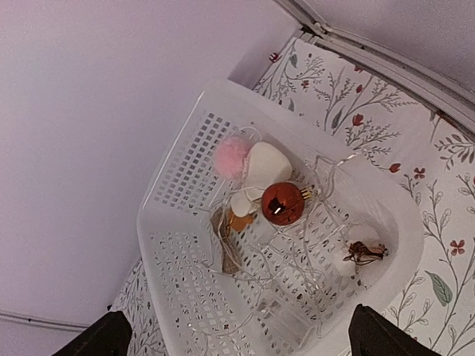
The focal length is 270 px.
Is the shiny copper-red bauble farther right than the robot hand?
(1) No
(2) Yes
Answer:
2
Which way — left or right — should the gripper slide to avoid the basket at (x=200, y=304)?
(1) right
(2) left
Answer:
1
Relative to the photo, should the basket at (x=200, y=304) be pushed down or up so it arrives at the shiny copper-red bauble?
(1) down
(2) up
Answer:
2
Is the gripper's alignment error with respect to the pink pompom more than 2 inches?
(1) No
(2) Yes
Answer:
1
